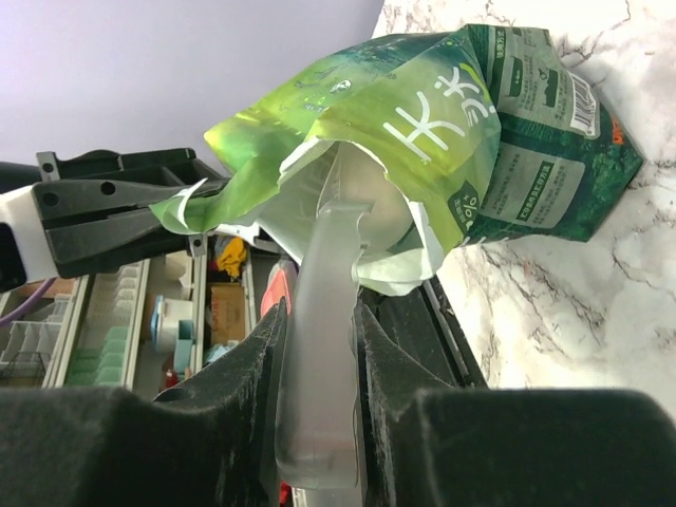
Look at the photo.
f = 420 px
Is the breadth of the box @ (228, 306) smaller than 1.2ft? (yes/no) Yes
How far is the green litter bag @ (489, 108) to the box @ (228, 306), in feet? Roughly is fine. 8
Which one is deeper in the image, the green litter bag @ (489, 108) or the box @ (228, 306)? box
